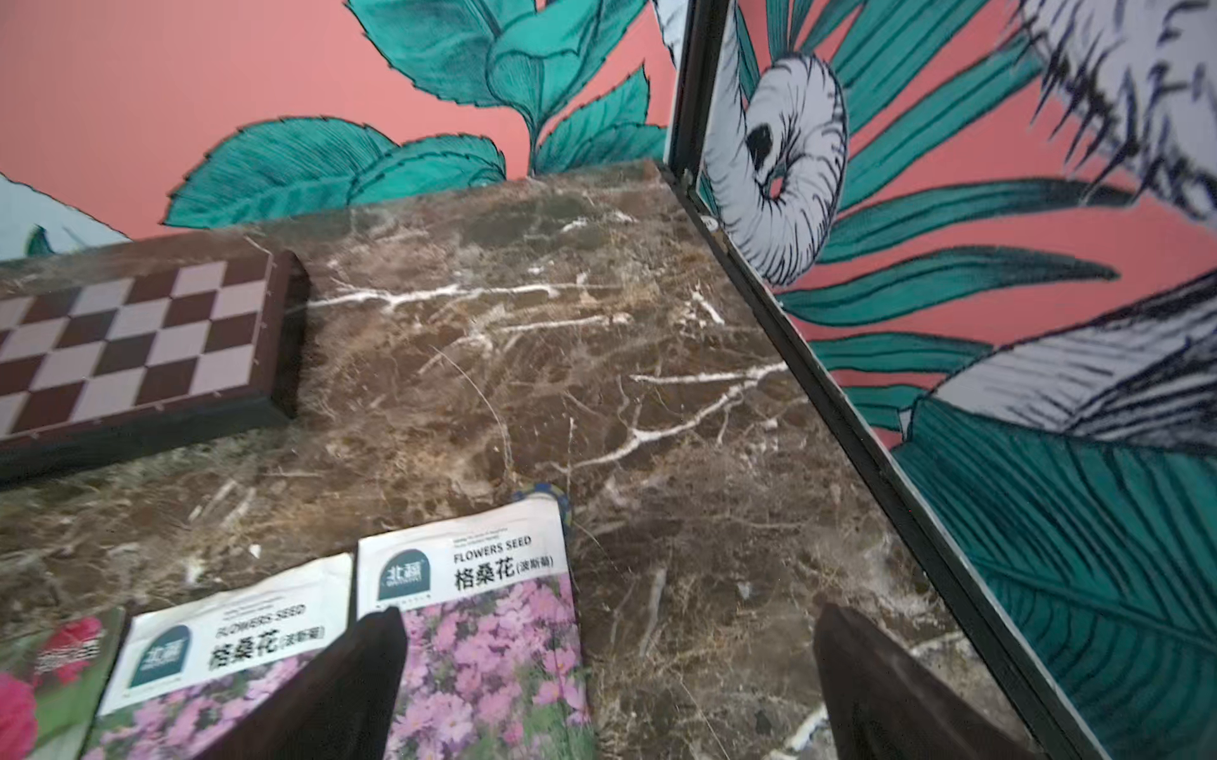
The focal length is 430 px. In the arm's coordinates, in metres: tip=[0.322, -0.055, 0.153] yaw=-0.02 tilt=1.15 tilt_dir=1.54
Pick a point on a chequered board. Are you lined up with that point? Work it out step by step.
Chequered board: pixel (116, 346)
Spot straight below the gripper: (599, 702)
Gap right in the image ≈ -0.322 m
Gap up in the image ≈ 0.176 m
Image right, in the arm's axes = (cos(yaw), sin(yaw)) = (cos(-0.02), sin(-0.02)) = (1.000, -0.020)
Image up, in the arm's axes = (-sin(yaw), cos(yaw)) = (0.020, 1.000)
Move = gap right × image right + gap up × image up = -0.322 × (1.000, -0.020) + 0.176 × (0.020, 1.000) = (-0.318, 0.182) m
Target = tip + move = (0.322, -0.055) + (-0.318, 0.182) = (0.004, 0.127) m
Distance to move = √((-0.318)² + 0.182²) = 0.366 m
Lined up (within 0.02 m)? 0.366 ≥ 0.02, so no
